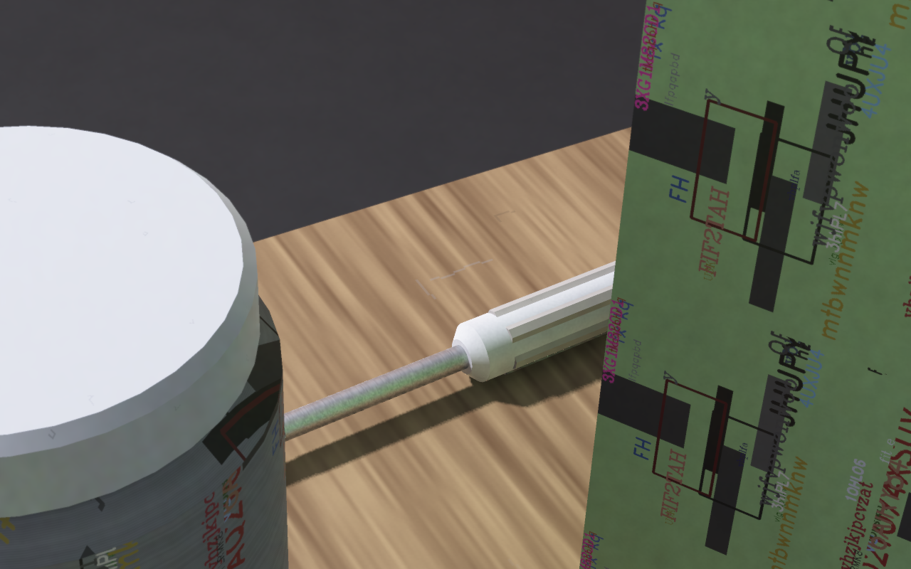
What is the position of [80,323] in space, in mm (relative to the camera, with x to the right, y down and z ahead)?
(-51, 5, 255)

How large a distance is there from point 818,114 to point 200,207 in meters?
0.091

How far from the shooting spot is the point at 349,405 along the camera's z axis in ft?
1.381

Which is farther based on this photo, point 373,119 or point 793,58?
point 373,119

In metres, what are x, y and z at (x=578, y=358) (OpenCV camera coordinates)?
(0.030, 0.018, 0.450)

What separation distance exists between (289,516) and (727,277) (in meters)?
0.147

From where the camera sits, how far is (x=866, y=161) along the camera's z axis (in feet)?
0.885

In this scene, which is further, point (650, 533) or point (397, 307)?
point (397, 307)

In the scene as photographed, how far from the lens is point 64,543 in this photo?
248 mm

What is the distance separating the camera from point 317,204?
5.424ft

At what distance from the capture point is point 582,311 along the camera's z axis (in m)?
0.443

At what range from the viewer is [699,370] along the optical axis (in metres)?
0.309

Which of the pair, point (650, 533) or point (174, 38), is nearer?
point (650, 533)

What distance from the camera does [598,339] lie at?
0.456 meters

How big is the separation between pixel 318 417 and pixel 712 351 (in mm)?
135

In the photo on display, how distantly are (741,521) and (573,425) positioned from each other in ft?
0.365

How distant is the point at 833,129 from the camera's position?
27.0 centimetres

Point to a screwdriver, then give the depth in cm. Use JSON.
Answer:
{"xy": [483, 347], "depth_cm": 43.2}
